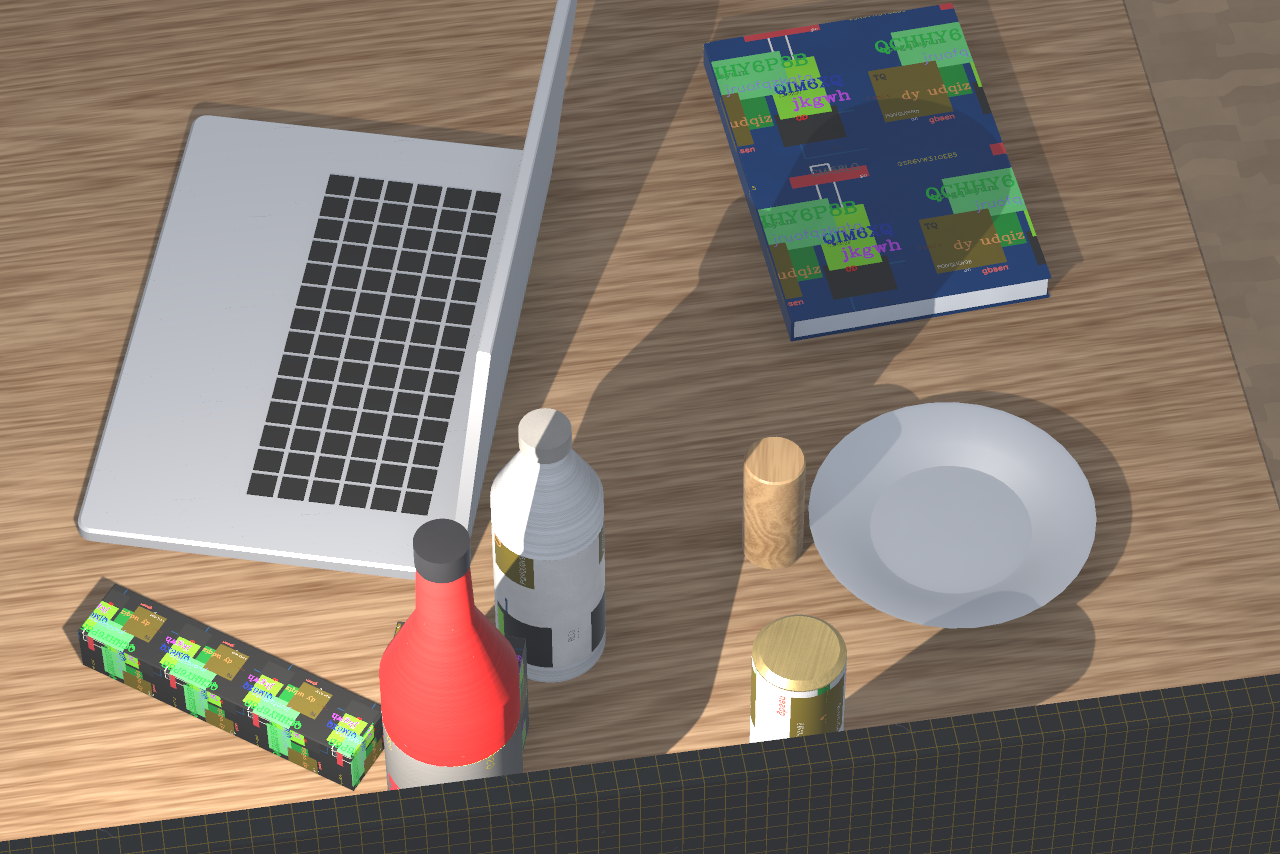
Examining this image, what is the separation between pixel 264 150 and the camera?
306.6 centimetres

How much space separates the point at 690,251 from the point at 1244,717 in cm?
78.5

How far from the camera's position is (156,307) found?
9.786 feet

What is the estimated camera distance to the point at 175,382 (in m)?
2.94

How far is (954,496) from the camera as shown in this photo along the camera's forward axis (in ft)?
9.50

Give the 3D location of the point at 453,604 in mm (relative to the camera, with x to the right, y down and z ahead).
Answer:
(-98, 94, 2519)

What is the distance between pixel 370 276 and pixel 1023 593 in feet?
1.54

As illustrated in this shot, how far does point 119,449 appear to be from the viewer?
2911 millimetres

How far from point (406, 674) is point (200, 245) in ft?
1.77

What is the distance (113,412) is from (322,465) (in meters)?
0.14

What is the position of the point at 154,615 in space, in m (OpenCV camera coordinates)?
(-0.285, 0.111, 2.802)

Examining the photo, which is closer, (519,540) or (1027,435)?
(519,540)

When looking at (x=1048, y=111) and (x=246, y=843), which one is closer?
(x=246, y=843)

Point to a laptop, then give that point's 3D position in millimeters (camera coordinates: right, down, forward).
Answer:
(323, 340), at (-196, -54, 2964)

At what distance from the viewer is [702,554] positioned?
2.87 m

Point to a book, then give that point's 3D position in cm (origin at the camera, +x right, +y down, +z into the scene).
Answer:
[874,172], at (14.9, -16.2, 304.3)

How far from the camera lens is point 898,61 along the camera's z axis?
3.10 metres

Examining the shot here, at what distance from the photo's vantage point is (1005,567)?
2.86 meters

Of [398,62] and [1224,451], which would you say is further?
[398,62]
